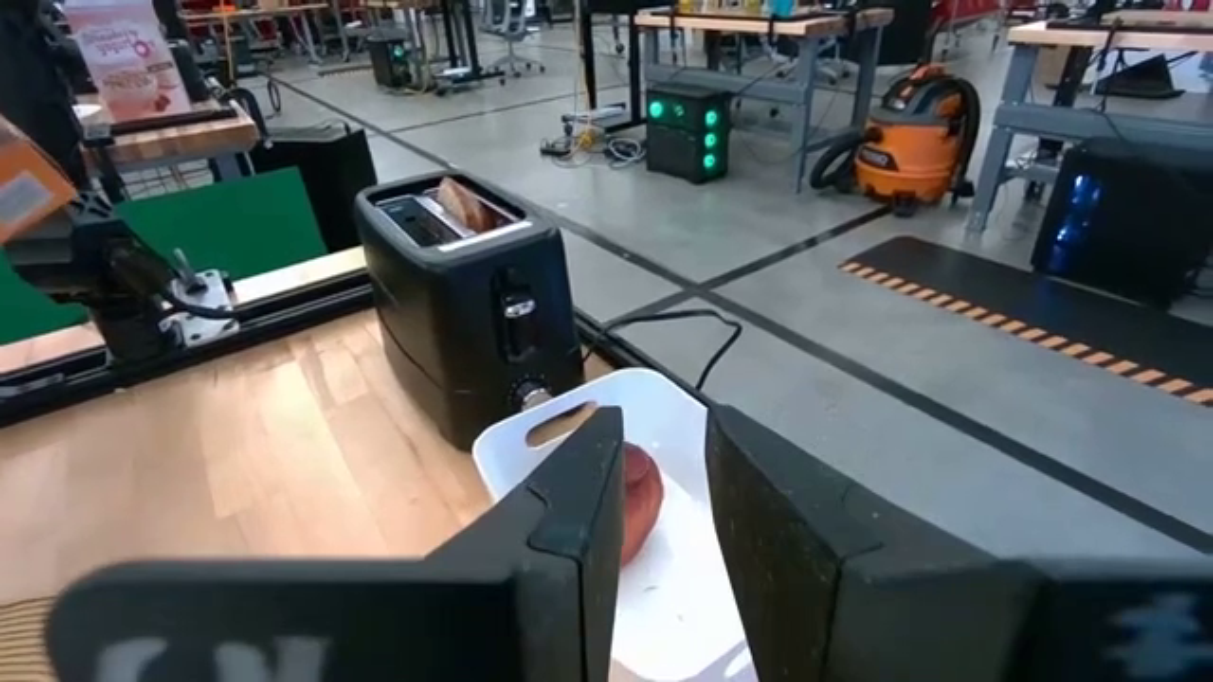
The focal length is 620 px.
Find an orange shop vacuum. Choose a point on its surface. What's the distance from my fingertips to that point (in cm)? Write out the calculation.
Where the fingertips would meet: pixel (662, 442), depth ≈ 10.9 cm
Orange shop vacuum: pixel (899, 161), depth ≈ 290.9 cm
Forward = object depth - fingertip depth = 290.9 - 10.9 = 280.0 cm
Right of the fingertips ≈ 139.9 cm
Down from the fingertips ≈ -85.2 cm
Straight-line distance = √(forward² + right² + down²) = √(280.0² + 139.9² + (-85.2)²) = 324.4 cm
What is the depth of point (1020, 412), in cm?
172.8
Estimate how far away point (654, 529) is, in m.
0.40
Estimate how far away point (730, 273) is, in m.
2.55
